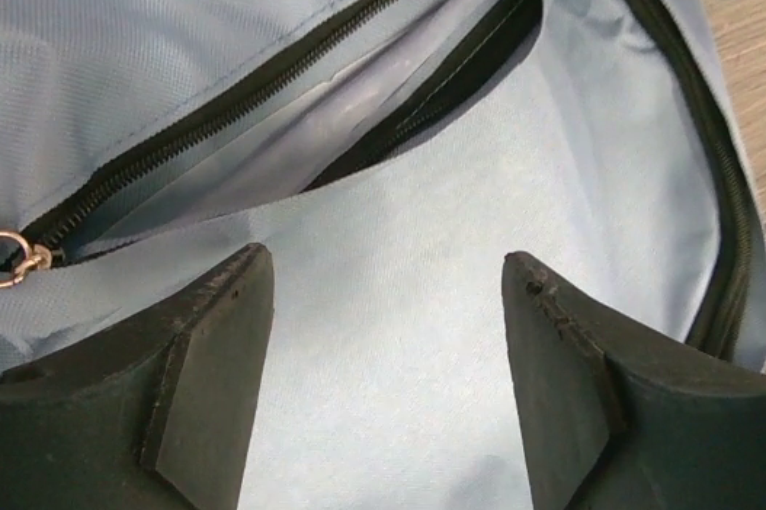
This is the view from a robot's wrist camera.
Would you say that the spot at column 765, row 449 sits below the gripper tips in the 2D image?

Yes.

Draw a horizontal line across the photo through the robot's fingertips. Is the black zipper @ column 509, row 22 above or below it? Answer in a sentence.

In the photo, the black zipper @ column 509, row 22 is above the robot's fingertips.

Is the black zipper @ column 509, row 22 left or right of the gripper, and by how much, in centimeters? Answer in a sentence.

The left/right displacement of the black zipper @ column 509, row 22 relative to the tool tip is 4.2 centimeters right.

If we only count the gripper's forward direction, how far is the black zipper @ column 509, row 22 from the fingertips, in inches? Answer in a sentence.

Moving straight along its axis, the tool tip reaches the level of the black zipper @ column 509, row 22 after 3.9 inches.

